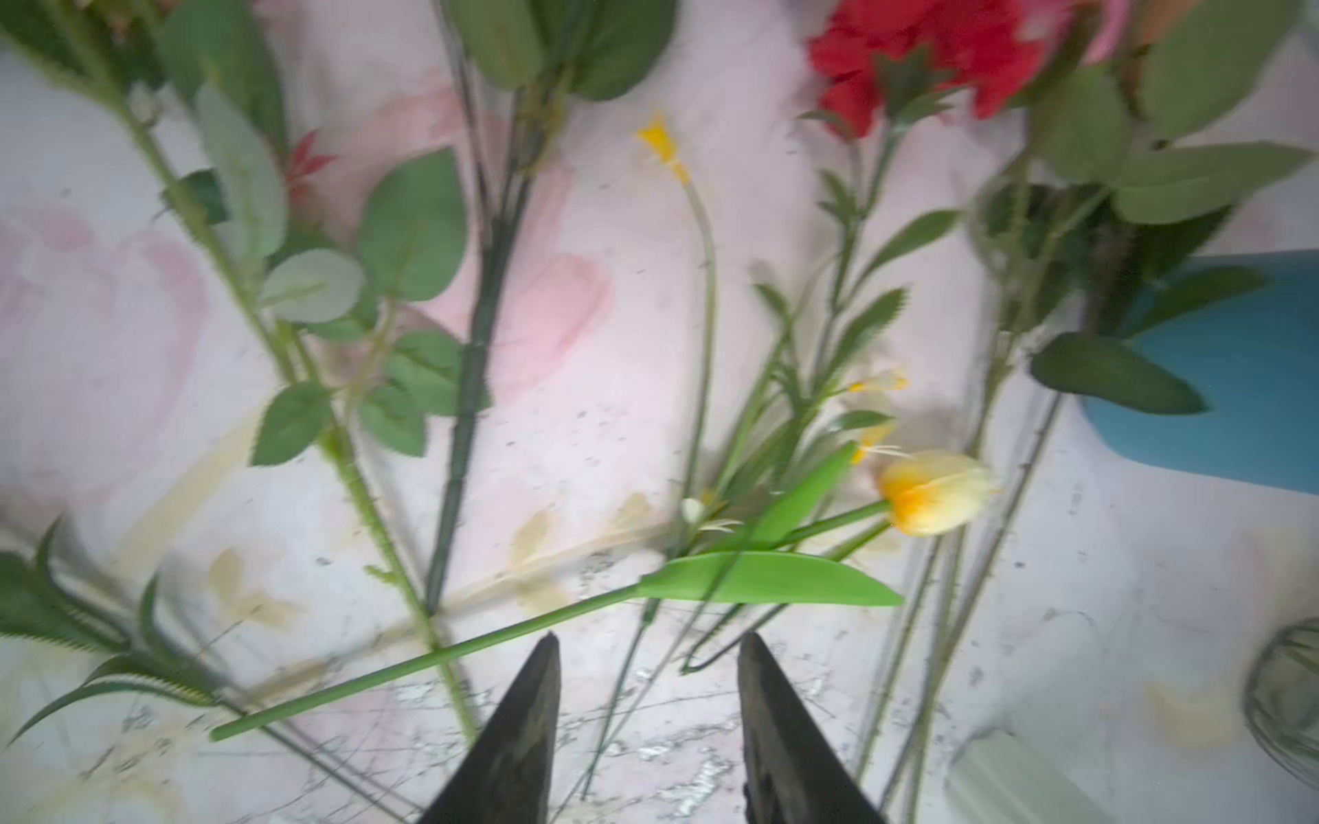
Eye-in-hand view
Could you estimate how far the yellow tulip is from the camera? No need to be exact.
20 cm

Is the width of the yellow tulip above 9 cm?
no

